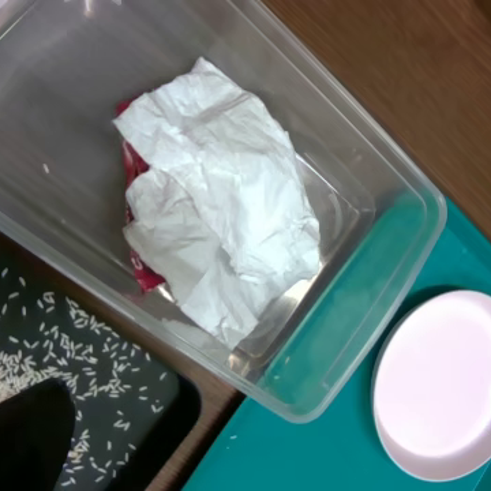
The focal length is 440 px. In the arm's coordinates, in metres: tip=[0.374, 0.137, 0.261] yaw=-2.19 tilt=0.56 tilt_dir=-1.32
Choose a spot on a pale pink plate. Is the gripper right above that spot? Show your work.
Pale pink plate: pixel (453, 359)
Where the gripper would land: (165, 284)
Offset right in the image ≈ 0.286 m
Offset up in the image ≈ -0.091 m
Image right, in the arm's axes = (cos(yaw), sin(yaw)) = (cos(-2.19), sin(-2.19)) = (-0.580, -0.814)
Image up, in the arm's axes = (-sin(yaw), cos(yaw)) = (0.814, -0.580)
Move = offset right × image right + offset up × image up = 0.286 × (-0.580, -0.814) + (-0.091) × (0.814, -0.580) = (-0.240, -0.180) m
Target = tip + move = (0.374, 0.137) + (-0.240, -0.180) = (0.134, -0.043) m
Distance to move = √((-0.240)² + (-0.180)²) = 0.300 m
Lined up (within 0.02 m)? 0.300 ≥ 0.02, so no
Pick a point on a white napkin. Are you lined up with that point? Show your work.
White napkin: pixel (222, 229)
Where the gripper would land: (165, 284)
Offset right in the image ≈ 0.038 m
Offset up in the image ≈ 0.037 m
Image right, in the arm's axes = (cos(yaw), sin(yaw)) = (cos(-2.19), sin(-2.19)) = (-0.580, -0.814)
Image up, in the arm's axes = (-sin(yaw), cos(yaw)) = (0.814, -0.580)
Move = offset right × image right + offset up × image up = 0.038 × (-0.580, -0.814) + 0.037 × (0.814, -0.580) = (0.008, -0.052) m
Target = tip + move = (0.374, 0.137) + (0.008, -0.052) = (0.382, 0.085) m
Distance to move = √(0.008² + (-0.052)²) = 0.053 m
Lined up (within 0.02 m)? 0.053 ≥ 0.02, so no
